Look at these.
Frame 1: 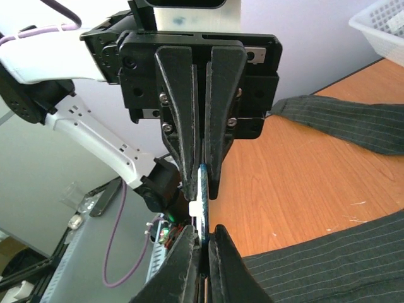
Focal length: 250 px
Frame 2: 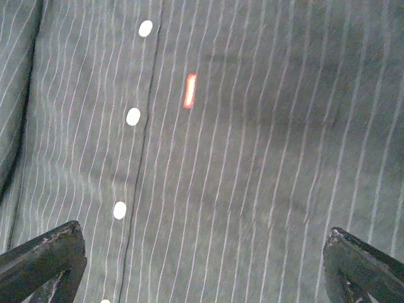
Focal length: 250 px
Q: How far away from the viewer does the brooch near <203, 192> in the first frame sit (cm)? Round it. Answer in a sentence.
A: The z-distance from the camera to the brooch near <203, 192> in the first frame is 9 cm.
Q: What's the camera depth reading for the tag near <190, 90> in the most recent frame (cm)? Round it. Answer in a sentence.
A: The tag near <190, 90> in the most recent frame is at a depth of 20 cm.
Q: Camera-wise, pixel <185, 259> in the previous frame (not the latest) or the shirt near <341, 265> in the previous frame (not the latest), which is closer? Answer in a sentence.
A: Of the two, pixel <185, 259> in the previous frame (not the latest) and the shirt near <341, 265> in the previous frame (not the latest), the one nearest the camera is pixel <185, 259> in the previous frame (not the latest).
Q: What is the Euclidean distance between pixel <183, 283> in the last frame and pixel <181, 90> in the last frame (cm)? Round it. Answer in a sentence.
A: The vector from pixel <183, 283> in the last frame to pixel <181, 90> in the last frame has a length of 15 cm.
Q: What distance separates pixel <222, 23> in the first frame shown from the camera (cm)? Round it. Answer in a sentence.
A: The estimated depth of pixel <222, 23> in the first frame shown from the camera is 14 cm.
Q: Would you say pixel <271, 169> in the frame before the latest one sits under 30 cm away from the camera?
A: no
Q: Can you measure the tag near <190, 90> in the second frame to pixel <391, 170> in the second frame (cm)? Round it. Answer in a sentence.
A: As the crow flies, the tag near <190, 90> in the second frame to pixel <391, 170> in the second frame is 15 cm.
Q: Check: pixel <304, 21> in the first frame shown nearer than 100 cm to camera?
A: yes
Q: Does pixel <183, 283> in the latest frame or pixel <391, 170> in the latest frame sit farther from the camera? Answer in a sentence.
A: Checking pixel <183, 283> in the latest frame against pixel <391, 170> in the latest frame, the farther from the camera turns out to be pixel <183, 283> in the latest frame.
